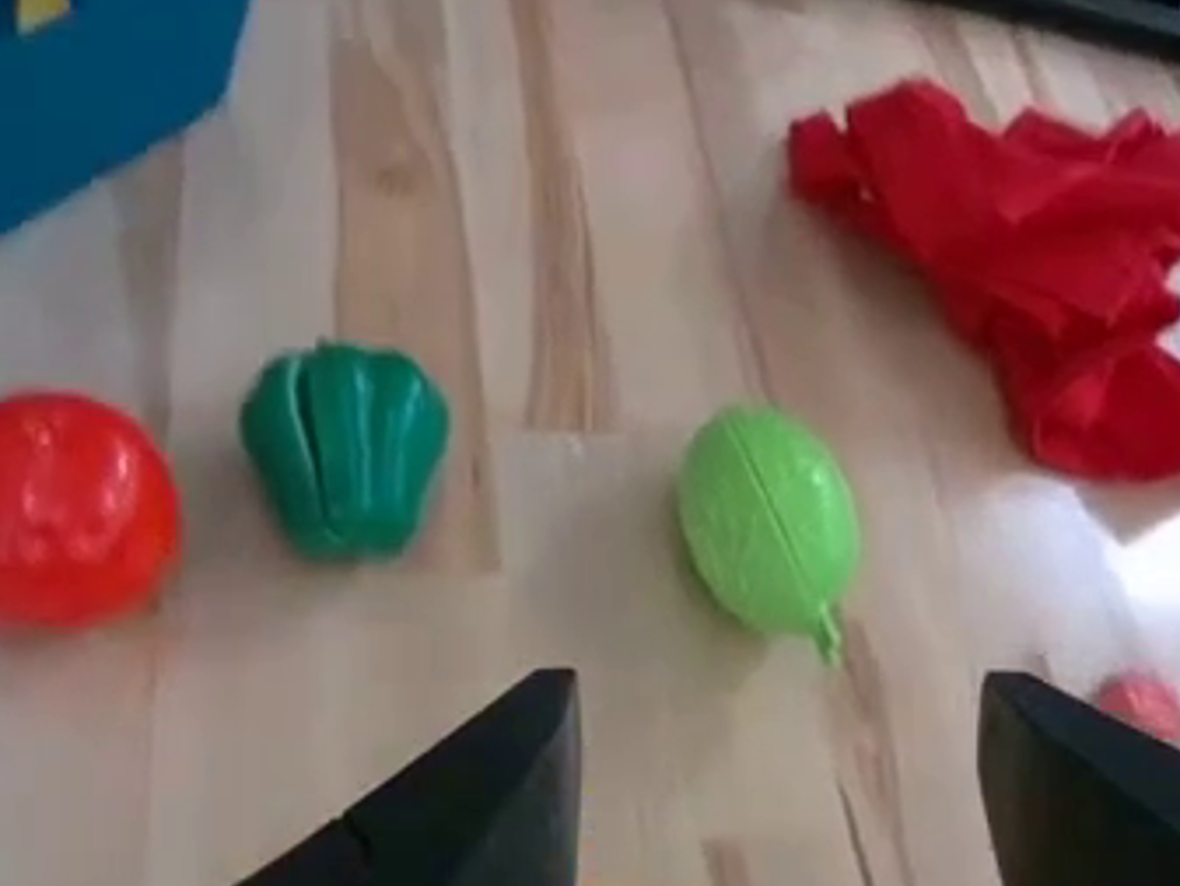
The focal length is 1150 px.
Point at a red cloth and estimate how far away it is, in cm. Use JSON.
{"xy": [1045, 215], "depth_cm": 39.0}
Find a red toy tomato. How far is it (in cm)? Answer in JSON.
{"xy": [43, 492], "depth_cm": 24.3}
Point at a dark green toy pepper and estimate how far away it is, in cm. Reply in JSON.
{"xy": [344, 411], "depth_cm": 28.0}
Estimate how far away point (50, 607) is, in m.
0.25
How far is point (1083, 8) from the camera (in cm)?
59.8
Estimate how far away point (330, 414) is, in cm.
27.8
